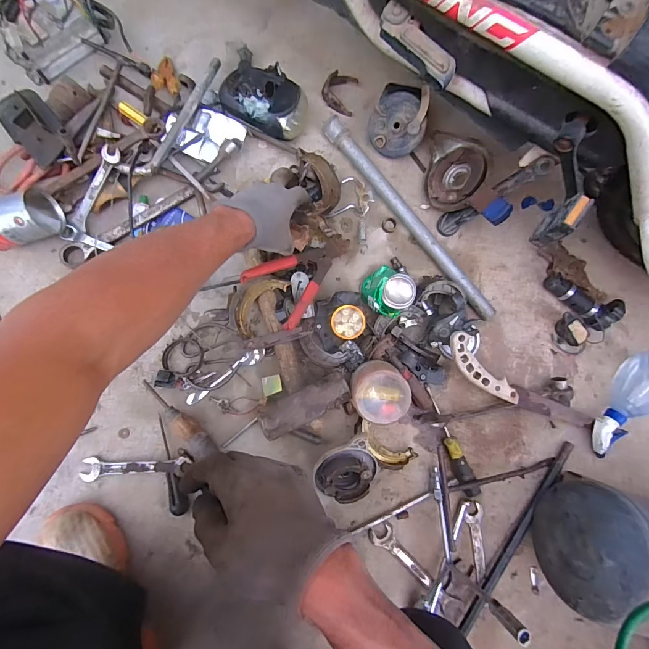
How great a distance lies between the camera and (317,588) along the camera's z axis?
0.238 m

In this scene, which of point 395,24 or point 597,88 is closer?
point 597,88

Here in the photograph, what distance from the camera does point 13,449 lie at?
17.7cm

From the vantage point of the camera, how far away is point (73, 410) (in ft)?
0.713

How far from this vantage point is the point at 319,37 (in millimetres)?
652

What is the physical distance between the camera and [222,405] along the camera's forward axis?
549 millimetres

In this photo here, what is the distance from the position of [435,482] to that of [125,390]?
51.2 cm

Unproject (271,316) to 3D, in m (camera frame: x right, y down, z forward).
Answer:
(-0.084, -0.013, 0.549)

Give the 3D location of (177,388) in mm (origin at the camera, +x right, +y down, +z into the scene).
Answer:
(-230, 100, 544)

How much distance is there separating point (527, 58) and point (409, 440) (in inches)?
21.04

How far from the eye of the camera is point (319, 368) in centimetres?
56.5

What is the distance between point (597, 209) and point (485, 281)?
25.5cm

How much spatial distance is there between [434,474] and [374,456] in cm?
11.2

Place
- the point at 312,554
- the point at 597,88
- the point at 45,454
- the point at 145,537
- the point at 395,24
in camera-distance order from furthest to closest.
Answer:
the point at 145,537 > the point at 395,24 > the point at 597,88 > the point at 312,554 > the point at 45,454

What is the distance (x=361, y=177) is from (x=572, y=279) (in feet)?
1.448

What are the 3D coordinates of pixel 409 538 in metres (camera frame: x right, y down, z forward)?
(0.139, 0.351, 0.568)

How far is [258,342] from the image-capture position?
1.773 feet

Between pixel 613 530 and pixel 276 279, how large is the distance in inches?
22.39

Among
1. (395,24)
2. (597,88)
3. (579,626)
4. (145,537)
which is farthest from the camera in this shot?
(579,626)

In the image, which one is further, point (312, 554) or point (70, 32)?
point (70, 32)

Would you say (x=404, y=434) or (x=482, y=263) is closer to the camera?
(x=404, y=434)

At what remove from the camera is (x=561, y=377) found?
0.610m

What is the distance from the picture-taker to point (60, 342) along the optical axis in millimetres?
222
